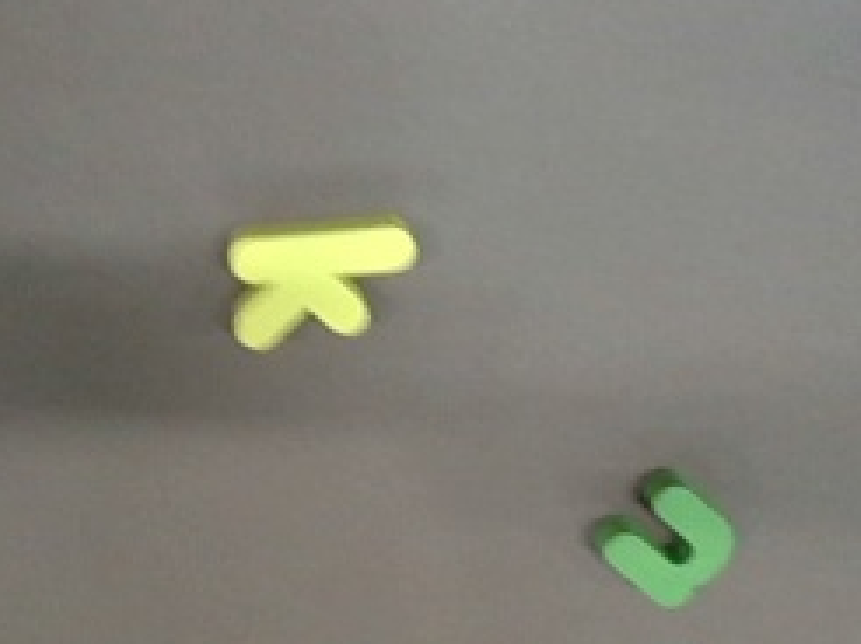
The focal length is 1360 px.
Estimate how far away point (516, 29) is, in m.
0.25
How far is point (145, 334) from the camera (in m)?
0.26
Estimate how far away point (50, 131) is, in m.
0.24
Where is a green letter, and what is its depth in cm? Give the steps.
Pixel: (659, 540)
Edges: (628, 578), (705, 501)
Apparent size = √((705 − 628)² + (578 − 501)²) = 109 px
Physical size ≈ 2.3 cm
Distance from the camera = focal length × physical size ÷ apparent size = 1360 × 2.3 ÷ 109 = 28.7 cm
